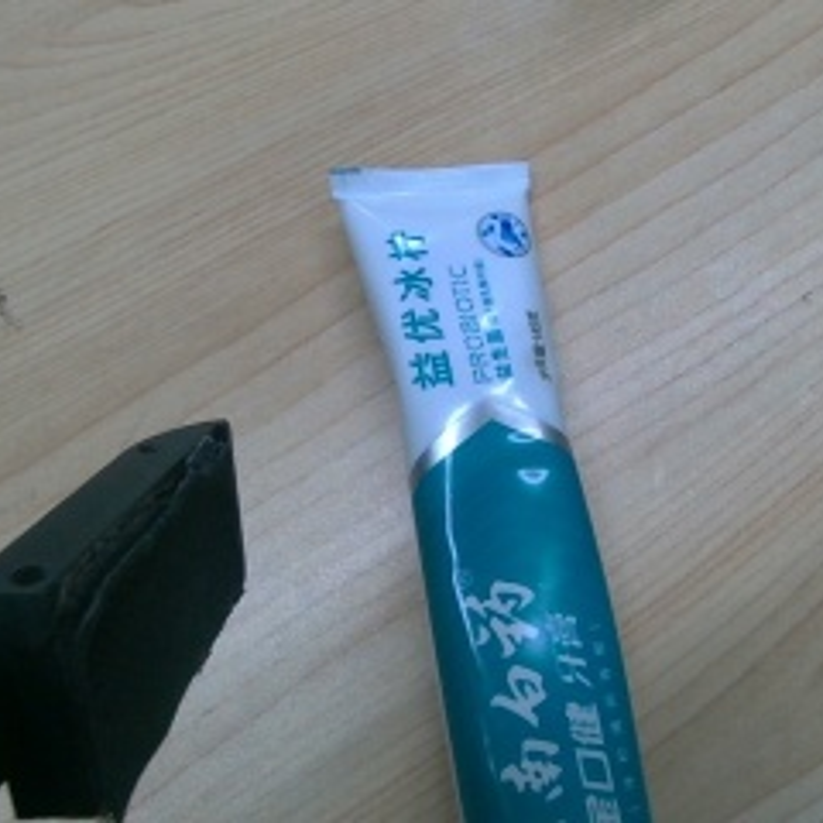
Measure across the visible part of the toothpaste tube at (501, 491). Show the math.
Physical size ≈ 3.1 cm
Edge pixels: (415, 509), (577, 477)
Size in pixels = √((577 − 415)² + (509 − 477)²) = 165 px
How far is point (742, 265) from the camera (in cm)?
17.3
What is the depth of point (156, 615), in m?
0.075
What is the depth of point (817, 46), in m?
0.188
